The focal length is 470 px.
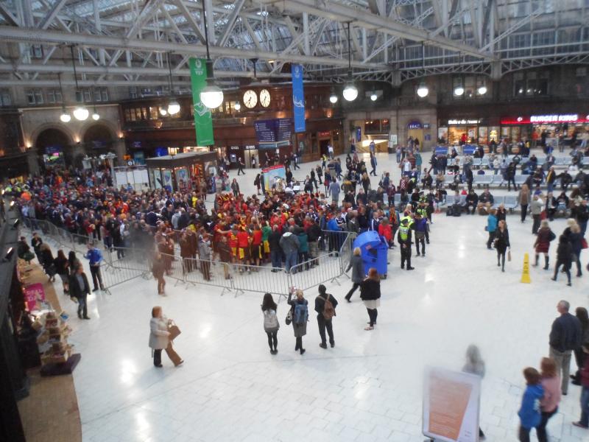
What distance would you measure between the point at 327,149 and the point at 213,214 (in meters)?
21.8

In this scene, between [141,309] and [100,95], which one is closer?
[141,309]

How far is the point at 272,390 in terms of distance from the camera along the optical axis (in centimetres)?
798

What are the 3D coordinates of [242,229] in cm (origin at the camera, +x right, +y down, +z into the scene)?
(-150, 24, 1372)

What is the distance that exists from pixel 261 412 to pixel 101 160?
37.4m

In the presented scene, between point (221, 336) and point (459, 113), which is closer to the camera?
point (221, 336)

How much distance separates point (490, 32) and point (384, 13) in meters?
15.4

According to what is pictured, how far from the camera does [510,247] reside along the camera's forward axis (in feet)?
44.5

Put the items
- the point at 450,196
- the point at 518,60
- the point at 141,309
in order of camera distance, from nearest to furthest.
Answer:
the point at 141,309, the point at 450,196, the point at 518,60

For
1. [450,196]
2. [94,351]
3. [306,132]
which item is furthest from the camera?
[306,132]

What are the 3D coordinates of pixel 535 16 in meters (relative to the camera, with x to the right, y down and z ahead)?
(13.16, -11.15, 25.92)

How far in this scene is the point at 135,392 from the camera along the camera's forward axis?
8289 millimetres

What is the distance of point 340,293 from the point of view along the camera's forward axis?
38.3ft

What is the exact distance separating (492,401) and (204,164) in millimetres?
22970

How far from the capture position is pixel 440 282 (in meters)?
11.8

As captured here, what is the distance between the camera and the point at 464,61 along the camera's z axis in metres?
32.4

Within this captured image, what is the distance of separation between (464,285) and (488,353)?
325cm

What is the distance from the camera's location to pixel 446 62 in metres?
33.5

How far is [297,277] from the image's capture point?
12.9m

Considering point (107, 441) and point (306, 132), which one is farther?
point (306, 132)

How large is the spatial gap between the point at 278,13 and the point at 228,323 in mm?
22734

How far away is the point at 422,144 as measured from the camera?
3766cm

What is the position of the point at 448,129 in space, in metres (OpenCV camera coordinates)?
(11.89, -7.06, 36.59)
